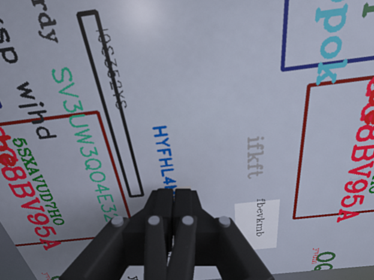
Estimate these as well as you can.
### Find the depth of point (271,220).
approximately 12.3 centimeters

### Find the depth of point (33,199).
approximately 11.5 centimeters

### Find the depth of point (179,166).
approximately 10.7 centimeters

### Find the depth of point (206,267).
approximately 13.9 centimeters

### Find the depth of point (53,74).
approximately 8.8 centimeters

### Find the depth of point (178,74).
approximately 8.9 centimeters

